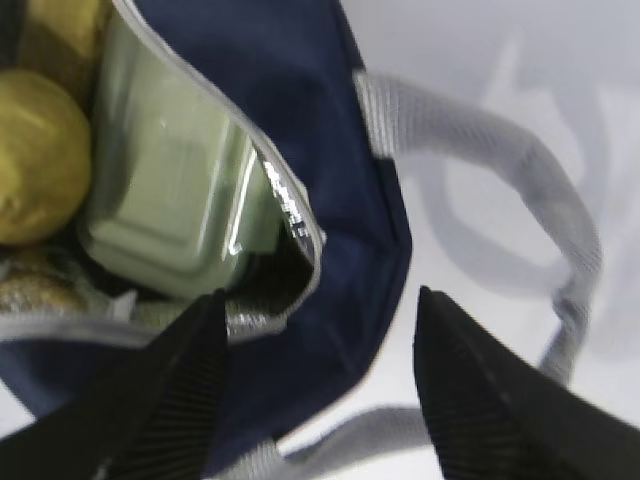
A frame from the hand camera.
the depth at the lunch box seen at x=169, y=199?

214 millimetres

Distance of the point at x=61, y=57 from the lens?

234 millimetres

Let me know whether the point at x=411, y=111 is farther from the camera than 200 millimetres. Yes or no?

No

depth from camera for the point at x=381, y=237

133 millimetres

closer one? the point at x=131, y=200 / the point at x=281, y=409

The point at x=281, y=409

